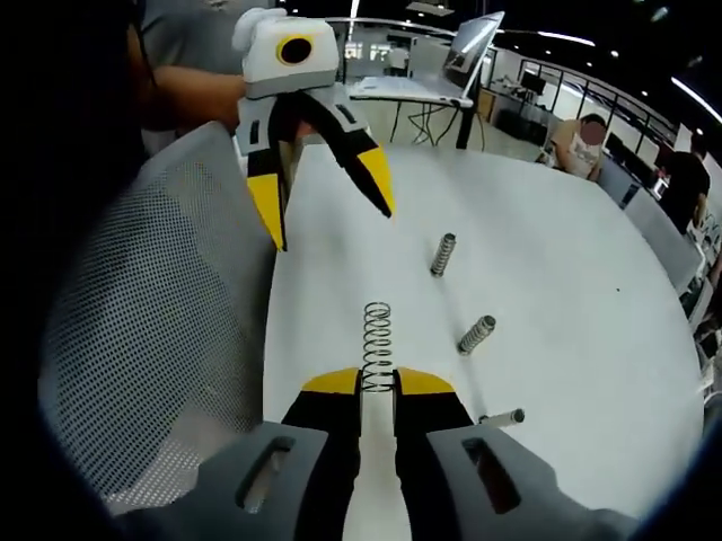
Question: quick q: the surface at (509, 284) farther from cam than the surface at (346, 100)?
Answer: yes

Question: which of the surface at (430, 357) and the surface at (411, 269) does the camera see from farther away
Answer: That's the surface at (411, 269).

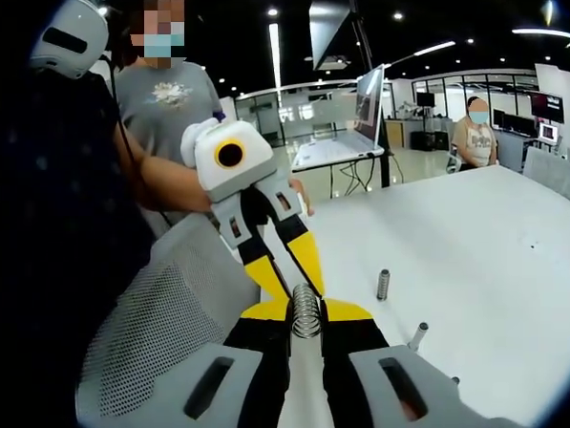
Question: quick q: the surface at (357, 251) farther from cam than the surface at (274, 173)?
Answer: yes

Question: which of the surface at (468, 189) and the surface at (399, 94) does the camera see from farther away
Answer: That's the surface at (399, 94).

